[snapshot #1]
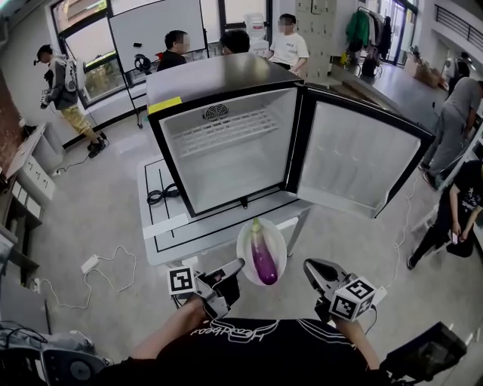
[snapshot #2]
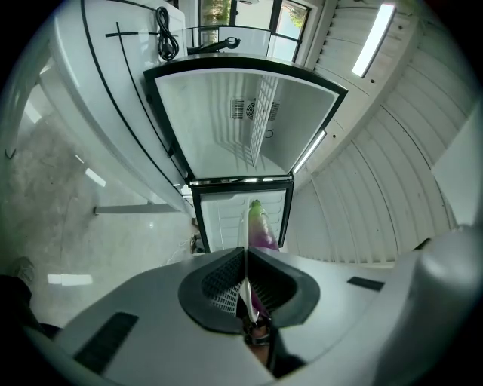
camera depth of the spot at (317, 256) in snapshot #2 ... 88.7 inches
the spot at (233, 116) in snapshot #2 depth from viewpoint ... 17.2 inches
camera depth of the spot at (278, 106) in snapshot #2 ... 15.7 inches
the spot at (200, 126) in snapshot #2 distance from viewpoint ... 17.5 inches
